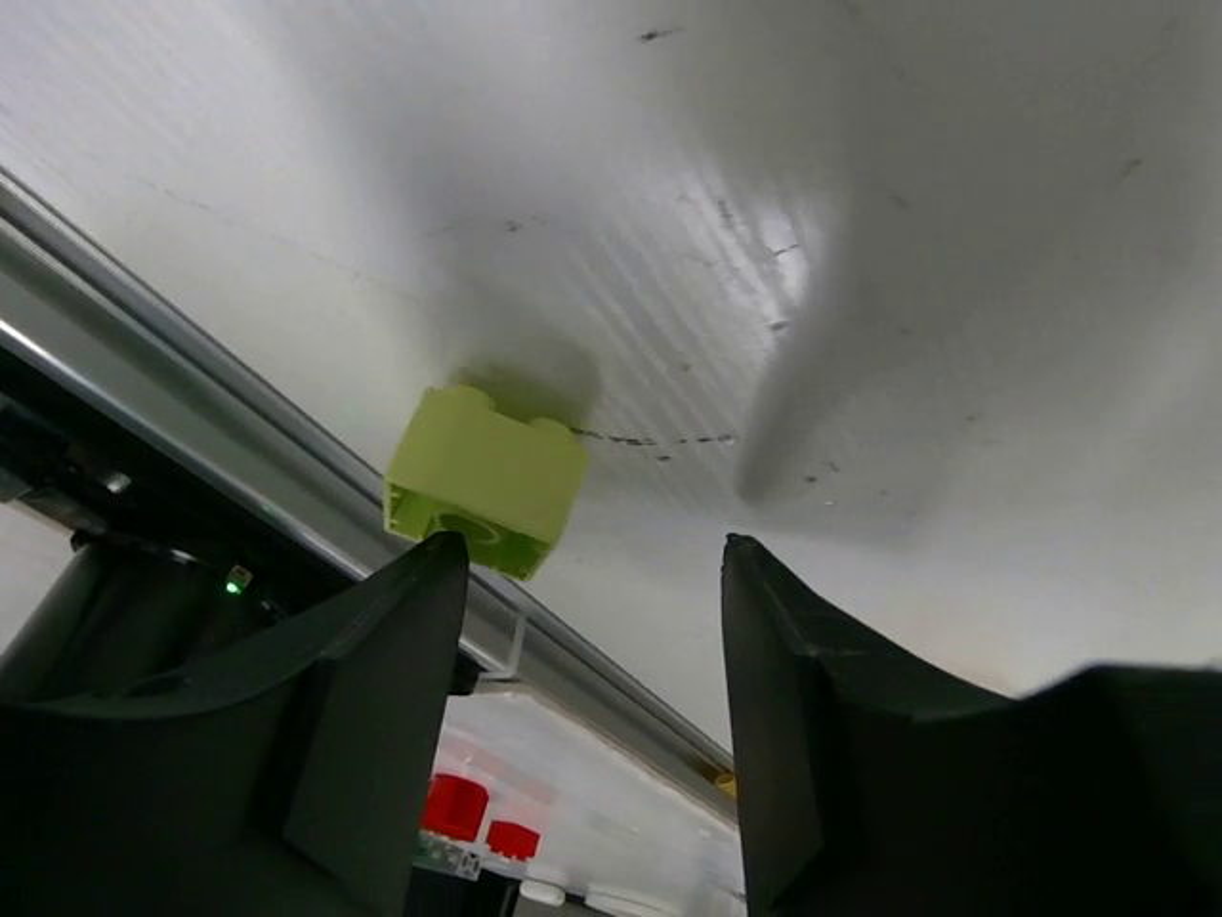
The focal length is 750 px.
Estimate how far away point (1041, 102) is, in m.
0.08
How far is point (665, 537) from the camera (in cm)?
17.3
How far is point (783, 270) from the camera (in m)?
0.10
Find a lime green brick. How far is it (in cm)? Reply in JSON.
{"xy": [478, 472], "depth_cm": 12.9}
